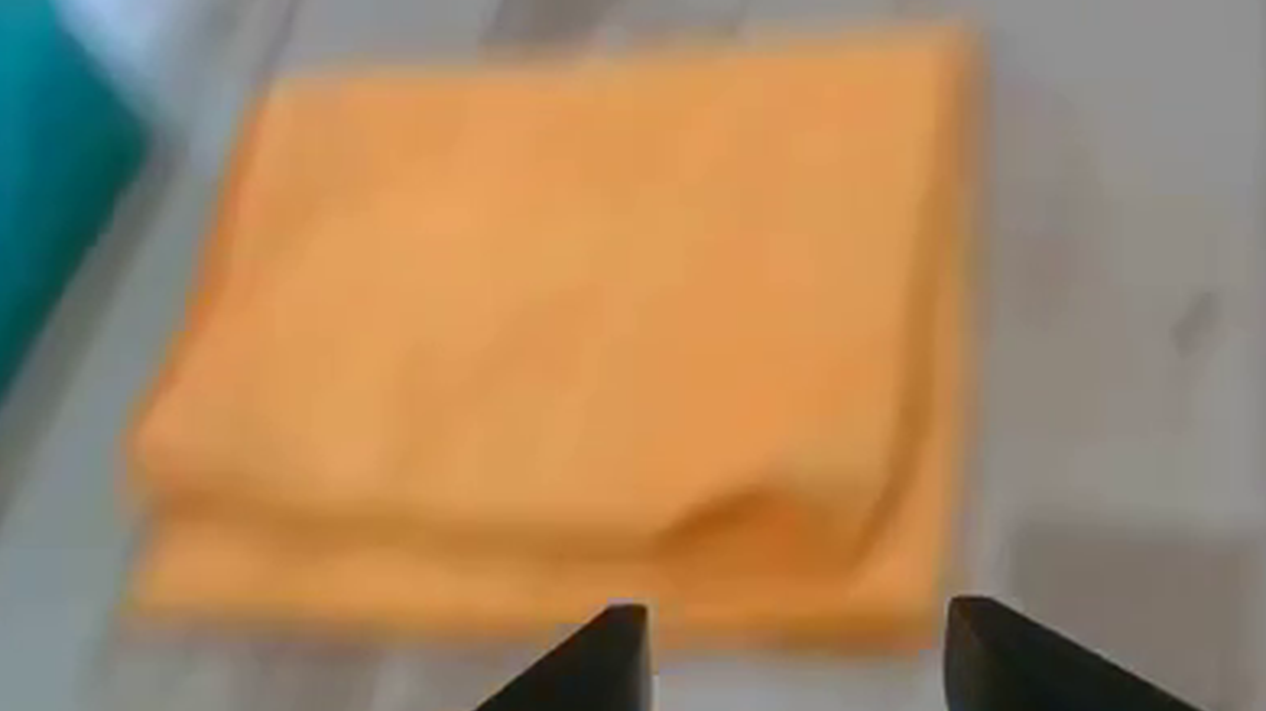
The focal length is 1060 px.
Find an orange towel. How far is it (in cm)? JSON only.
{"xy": [559, 387], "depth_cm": 24.5}
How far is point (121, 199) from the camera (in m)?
0.332
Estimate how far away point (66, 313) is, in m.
0.317
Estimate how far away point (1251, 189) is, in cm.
23.5
